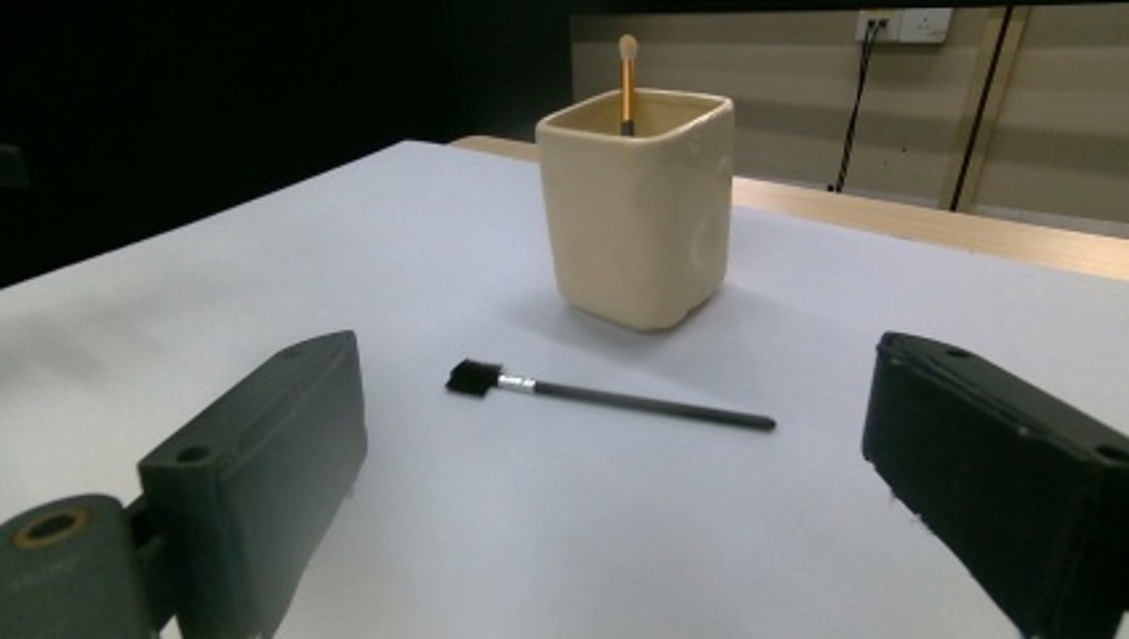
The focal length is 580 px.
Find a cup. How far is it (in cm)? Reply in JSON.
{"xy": [637, 193], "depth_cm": 26.6}
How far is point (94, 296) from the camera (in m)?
0.433
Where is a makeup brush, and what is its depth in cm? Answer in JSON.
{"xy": [629, 46], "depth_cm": 32.2}
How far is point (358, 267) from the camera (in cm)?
43.0
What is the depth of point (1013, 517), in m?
0.069
